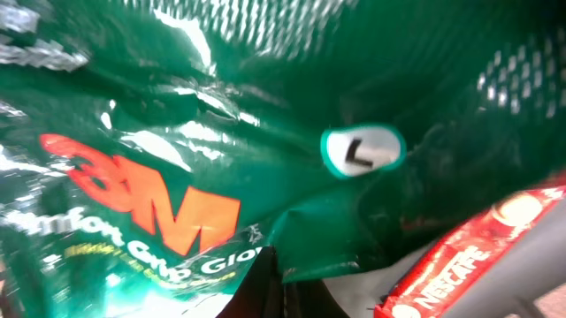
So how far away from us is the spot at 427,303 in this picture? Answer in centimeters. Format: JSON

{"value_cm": 16.0}

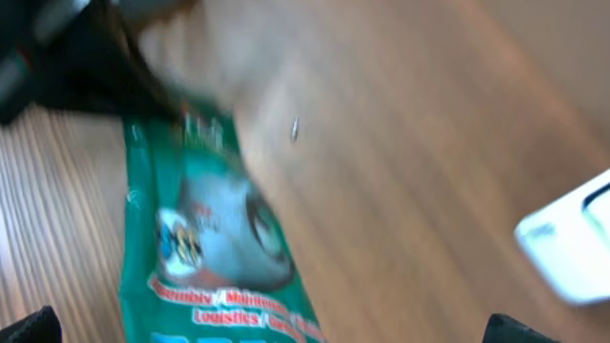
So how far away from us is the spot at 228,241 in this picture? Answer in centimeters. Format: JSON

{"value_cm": 21.2}

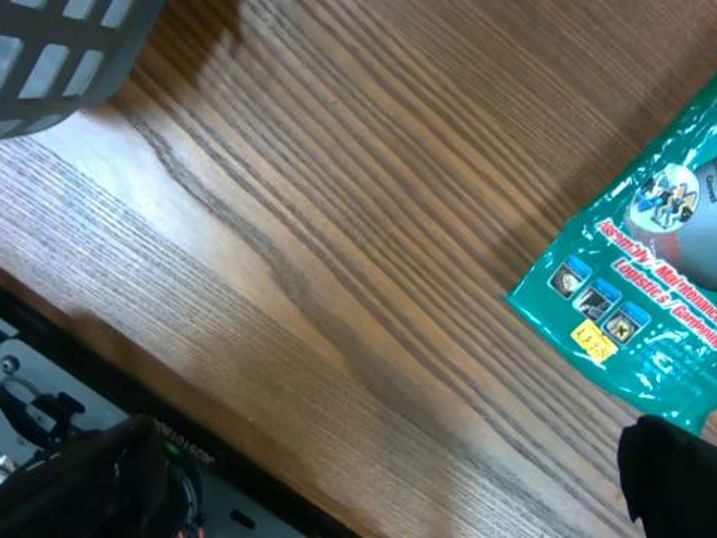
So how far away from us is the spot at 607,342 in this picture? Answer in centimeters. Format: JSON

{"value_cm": 23.1}

